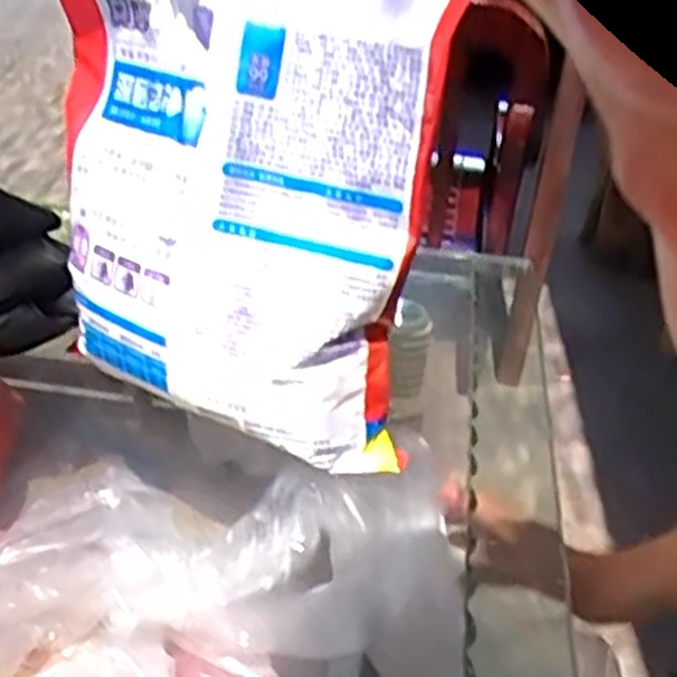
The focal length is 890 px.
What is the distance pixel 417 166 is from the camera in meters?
0.487

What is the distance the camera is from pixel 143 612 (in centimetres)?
52.3

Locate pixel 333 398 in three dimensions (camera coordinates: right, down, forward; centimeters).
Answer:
(-0.3, 3.7, 54.6)

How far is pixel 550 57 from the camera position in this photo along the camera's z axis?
1734 millimetres

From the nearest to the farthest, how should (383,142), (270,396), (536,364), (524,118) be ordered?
1. (383,142)
2. (270,396)
3. (524,118)
4. (536,364)

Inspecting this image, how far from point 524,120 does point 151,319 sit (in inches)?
52.94

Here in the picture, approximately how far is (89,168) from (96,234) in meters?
0.044

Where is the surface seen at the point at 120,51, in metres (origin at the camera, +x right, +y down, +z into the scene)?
(-0.139, -0.180, 0.581)

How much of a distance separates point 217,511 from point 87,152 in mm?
280

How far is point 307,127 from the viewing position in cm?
51.7

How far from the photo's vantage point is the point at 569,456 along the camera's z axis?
188.6cm

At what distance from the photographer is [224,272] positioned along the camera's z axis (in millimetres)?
540

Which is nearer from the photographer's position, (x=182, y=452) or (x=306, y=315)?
(x=306, y=315)

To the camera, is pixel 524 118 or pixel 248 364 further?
pixel 524 118

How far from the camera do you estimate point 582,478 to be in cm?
188.6

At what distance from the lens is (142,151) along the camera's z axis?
1.895ft

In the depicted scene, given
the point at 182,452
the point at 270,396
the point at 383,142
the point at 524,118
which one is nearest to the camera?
the point at 383,142

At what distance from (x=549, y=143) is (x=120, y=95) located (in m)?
1.360

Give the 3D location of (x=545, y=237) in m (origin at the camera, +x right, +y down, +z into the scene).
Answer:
(0.429, -0.207, 1.903)

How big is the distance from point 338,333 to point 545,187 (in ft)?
4.660

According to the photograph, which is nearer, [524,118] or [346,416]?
[346,416]

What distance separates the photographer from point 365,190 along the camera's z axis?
0.510 meters

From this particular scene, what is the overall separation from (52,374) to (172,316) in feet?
1.031
